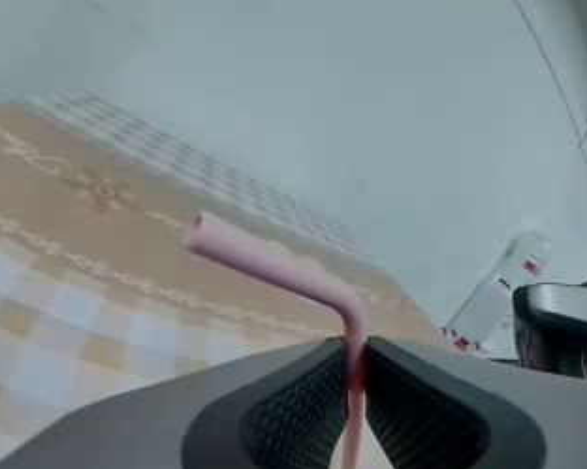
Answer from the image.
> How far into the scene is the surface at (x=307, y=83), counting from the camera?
29.4 inches.
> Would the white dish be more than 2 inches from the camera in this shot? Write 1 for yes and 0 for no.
Not found.
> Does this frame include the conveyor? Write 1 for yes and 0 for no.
0
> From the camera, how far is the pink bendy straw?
4.0 inches.
